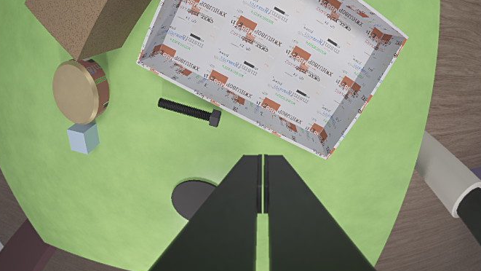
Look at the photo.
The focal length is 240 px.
Input: To get my fingers lined up with the bolt @ (191, 111), which way and how far do I move sideways in cm?
Output: Left 8.1 cm
Input: Is the can @ (81, 90) left or right of the robot hand?
Output: Left
Input: Which gripper-frame move puts the fingers right at the coaster @ (191, 197) in cm?
Output: Left 10.4 cm, down 16.3 cm and forward 16.1 cm
Input: Fingertip proximity: the bin @ (269, 40) or point (421, 15)?
Output: The bin @ (269, 40)
Input: In the tool frame, where vertically is the can @ (81, 90) compared with the gripper's line of pointing in cm?
Output: Up 0.8 cm
Input: The block @ (84, 137): how far in front of the fingers, along the direction the hand points in cm?
Output: 13.0 cm
